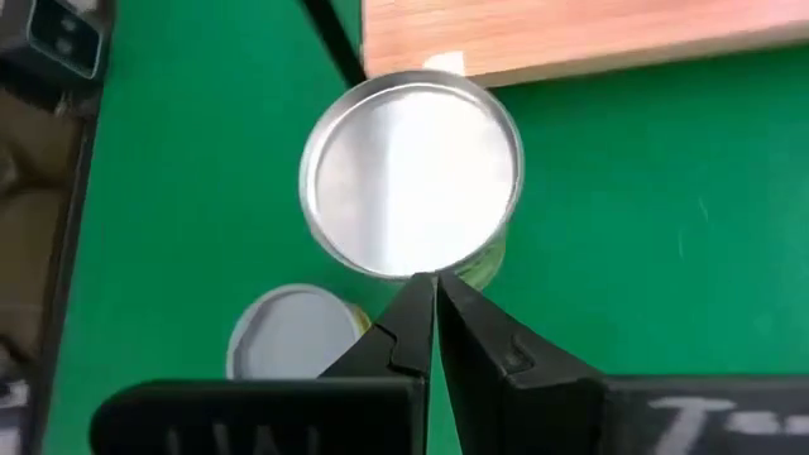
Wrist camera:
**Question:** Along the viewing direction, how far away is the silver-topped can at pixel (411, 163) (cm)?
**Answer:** 13.0 centimeters.

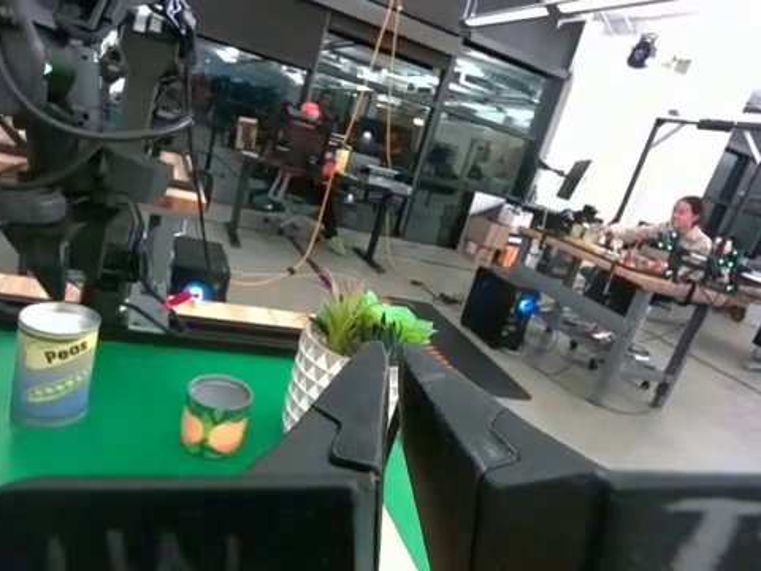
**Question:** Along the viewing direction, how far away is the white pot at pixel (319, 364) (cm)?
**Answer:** 50.9 centimeters.

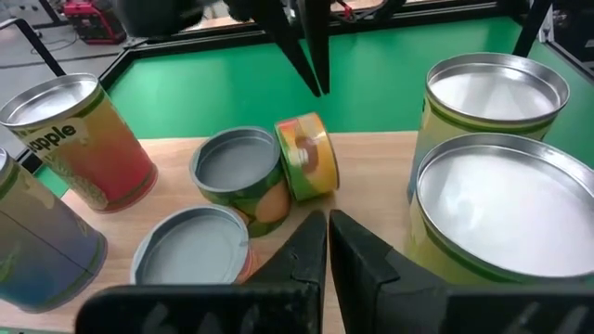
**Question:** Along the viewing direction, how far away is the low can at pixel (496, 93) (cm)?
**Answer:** 16.1 centimeters.

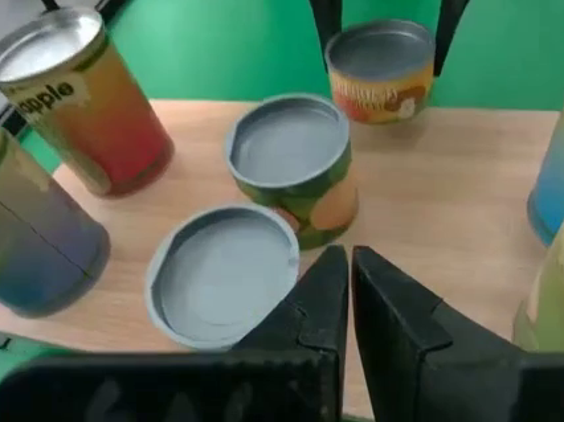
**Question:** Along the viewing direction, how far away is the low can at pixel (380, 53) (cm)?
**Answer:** 25.0 centimeters.

